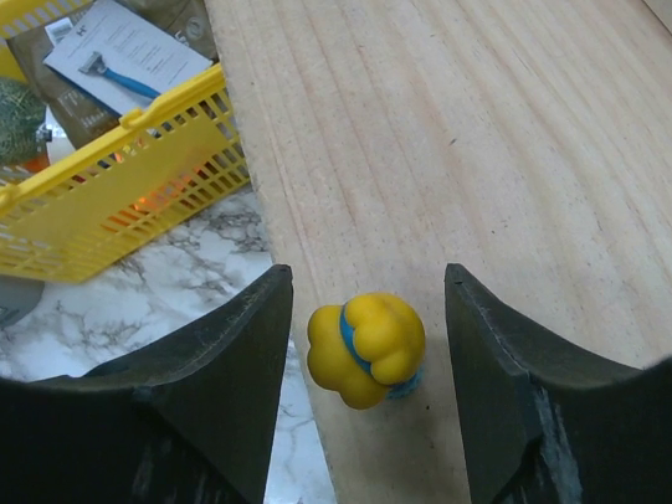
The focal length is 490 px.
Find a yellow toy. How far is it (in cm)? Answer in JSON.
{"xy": [367, 342], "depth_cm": 11.9}
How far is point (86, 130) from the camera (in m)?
0.626
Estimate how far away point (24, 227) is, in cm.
54.3
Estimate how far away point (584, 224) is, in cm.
17.4
